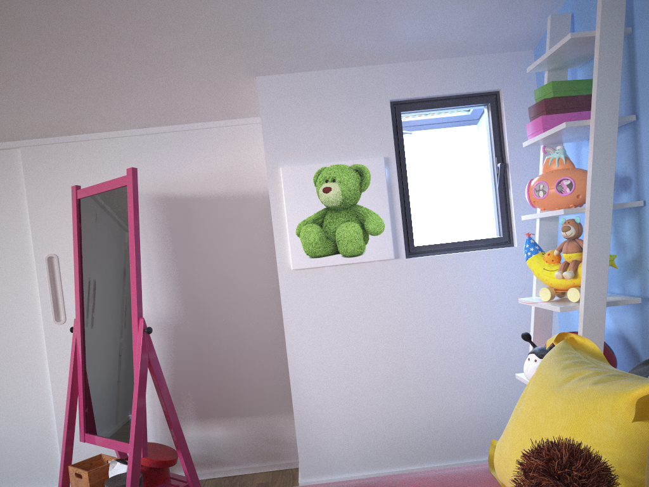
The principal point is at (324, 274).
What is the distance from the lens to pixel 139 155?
2.75 m

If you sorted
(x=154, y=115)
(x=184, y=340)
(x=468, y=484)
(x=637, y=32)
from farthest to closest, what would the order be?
(x=184, y=340) > (x=154, y=115) > (x=637, y=32) > (x=468, y=484)

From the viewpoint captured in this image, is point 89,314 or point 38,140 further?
point 38,140

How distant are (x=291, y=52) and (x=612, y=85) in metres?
1.19

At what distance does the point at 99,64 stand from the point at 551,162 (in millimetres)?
1728

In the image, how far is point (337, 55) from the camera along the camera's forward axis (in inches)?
90.9

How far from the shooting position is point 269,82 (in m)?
2.40

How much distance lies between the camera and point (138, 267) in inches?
87.3

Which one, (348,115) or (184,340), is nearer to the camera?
(348,115)

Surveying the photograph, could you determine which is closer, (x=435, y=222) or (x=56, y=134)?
(x=435, y=222)

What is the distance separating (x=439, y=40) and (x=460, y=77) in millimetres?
215

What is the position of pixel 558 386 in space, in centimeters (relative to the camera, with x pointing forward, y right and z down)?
(114, 48, 23)

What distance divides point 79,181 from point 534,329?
2187 mm

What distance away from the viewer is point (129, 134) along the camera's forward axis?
2732mm

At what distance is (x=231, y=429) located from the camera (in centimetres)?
282

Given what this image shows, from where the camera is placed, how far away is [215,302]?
279 cm

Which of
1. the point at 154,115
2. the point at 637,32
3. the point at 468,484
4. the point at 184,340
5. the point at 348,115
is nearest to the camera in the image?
the point at 468,484

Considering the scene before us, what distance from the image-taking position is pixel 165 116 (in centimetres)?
265

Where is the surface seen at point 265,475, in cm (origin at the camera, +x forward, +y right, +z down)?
(278, -29, 100)

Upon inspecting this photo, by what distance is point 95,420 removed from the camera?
7.95 feet

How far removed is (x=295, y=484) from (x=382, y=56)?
77.0 inches

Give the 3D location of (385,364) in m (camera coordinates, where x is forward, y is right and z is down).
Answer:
(2.47, 0.27, 0.40)

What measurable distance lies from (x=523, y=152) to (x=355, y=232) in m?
0.82
